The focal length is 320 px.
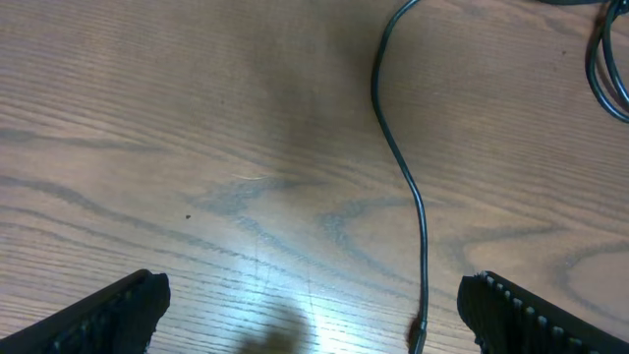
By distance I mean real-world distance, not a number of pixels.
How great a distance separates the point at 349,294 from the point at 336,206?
76 mm

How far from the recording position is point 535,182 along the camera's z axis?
0.938 feet

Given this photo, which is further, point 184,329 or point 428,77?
point 428,77

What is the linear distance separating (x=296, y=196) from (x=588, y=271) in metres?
0.268

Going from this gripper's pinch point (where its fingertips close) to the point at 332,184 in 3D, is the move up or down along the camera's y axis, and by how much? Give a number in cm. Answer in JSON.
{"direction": "up", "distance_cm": 2.7}

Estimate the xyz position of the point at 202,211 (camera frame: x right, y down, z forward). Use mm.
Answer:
(-98, 30, 276)

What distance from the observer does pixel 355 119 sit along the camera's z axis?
286 mm

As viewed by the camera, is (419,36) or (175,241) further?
(419,36)

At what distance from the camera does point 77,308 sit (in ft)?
0.218

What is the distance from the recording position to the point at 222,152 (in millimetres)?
280

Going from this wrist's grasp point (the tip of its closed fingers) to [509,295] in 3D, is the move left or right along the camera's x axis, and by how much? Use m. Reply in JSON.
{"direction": "right", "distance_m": 0.048}

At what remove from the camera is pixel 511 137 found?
28.9cm

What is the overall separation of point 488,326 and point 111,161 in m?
0.301

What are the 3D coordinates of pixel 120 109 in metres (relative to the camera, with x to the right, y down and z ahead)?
(-0.174, -0.060, 0.280)

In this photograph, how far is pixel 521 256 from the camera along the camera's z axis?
28.1cm

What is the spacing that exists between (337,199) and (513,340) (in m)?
0.209

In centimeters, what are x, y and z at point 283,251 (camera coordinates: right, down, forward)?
(-2.8, 6.4, 27.5)

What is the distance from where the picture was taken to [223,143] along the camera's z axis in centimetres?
28.1

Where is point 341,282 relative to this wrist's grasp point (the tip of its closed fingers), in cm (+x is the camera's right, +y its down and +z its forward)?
(2.2, 5.7, 18.0)

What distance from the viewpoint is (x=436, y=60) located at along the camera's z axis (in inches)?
11.51

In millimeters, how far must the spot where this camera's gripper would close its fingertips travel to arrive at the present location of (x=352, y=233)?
186

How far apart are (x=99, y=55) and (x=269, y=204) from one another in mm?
203

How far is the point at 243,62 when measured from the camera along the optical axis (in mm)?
287

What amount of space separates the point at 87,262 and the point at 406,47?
33.8cm
